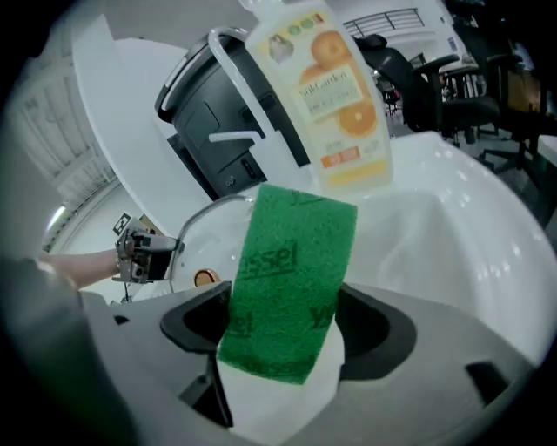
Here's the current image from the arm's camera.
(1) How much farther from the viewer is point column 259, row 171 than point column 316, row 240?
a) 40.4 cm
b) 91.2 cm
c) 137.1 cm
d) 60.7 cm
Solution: a
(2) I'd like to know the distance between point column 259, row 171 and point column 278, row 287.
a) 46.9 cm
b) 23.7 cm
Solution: a
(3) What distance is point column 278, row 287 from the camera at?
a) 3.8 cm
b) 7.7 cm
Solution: b
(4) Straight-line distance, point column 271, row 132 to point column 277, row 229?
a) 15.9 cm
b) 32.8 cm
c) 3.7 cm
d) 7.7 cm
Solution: a
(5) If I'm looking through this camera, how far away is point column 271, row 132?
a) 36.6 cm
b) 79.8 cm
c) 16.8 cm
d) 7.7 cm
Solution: c
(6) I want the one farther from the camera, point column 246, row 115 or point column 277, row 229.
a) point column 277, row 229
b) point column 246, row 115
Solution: b
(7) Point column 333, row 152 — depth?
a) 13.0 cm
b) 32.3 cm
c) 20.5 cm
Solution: a
